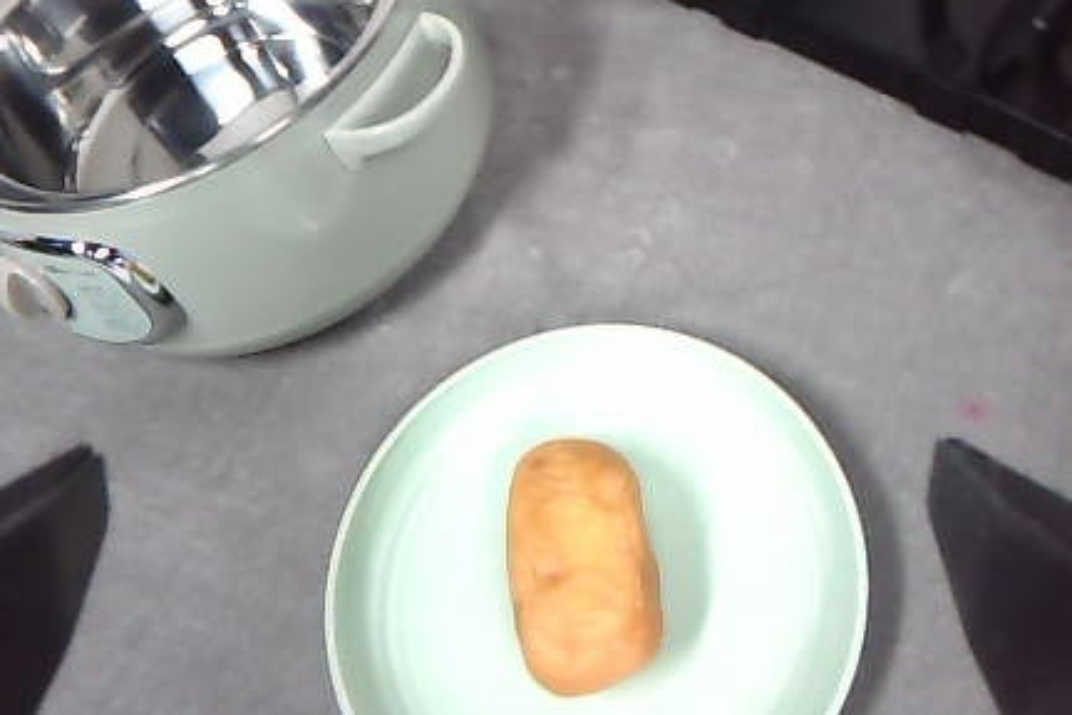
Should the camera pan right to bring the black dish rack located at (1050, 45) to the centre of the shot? Yes.
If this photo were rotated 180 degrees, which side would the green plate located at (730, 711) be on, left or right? Left.
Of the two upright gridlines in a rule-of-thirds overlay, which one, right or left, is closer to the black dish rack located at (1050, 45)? Right.
